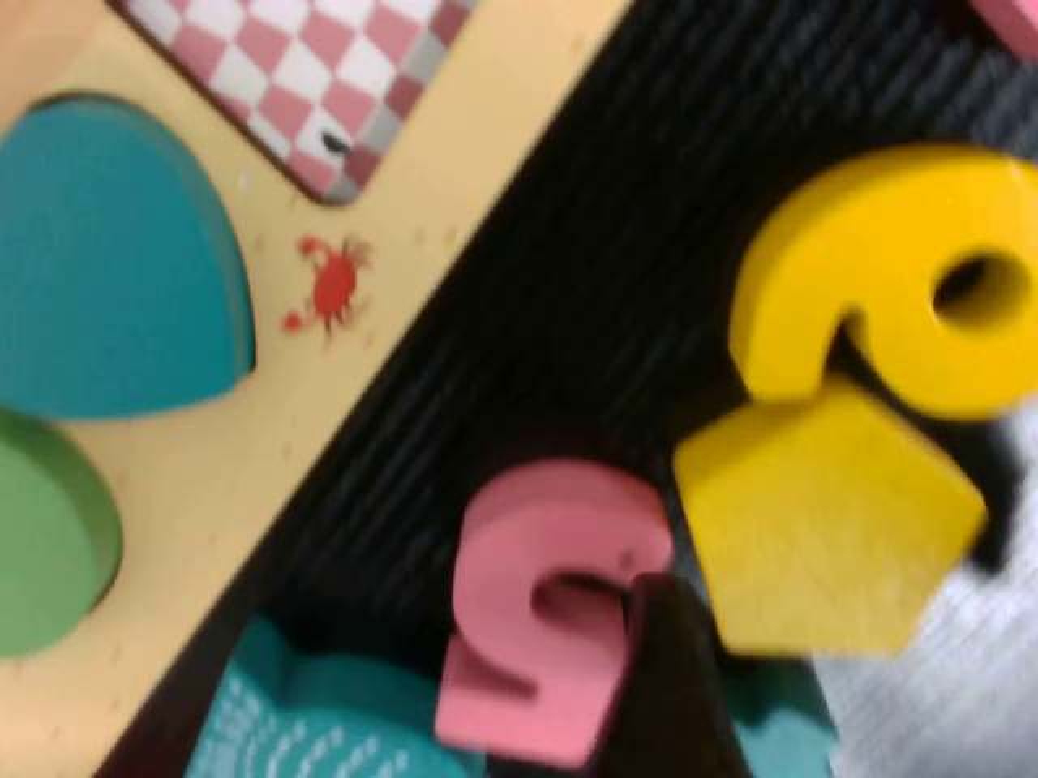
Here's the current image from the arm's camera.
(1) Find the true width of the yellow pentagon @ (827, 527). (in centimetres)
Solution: 3.2 cm
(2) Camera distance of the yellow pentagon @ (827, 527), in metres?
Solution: 0.116 m
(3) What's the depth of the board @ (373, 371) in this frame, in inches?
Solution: 4.6 in
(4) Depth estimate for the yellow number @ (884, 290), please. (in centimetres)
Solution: 10.5 cm
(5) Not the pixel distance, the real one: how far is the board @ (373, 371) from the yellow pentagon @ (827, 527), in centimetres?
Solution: 5.6 cm
